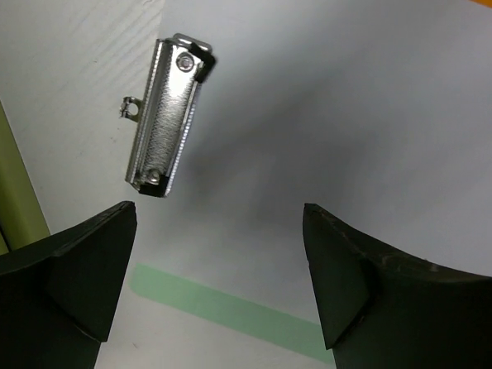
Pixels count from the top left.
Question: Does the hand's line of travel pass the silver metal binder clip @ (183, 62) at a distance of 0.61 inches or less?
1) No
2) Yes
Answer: 1

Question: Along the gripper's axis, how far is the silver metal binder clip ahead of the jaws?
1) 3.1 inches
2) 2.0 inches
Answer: 1

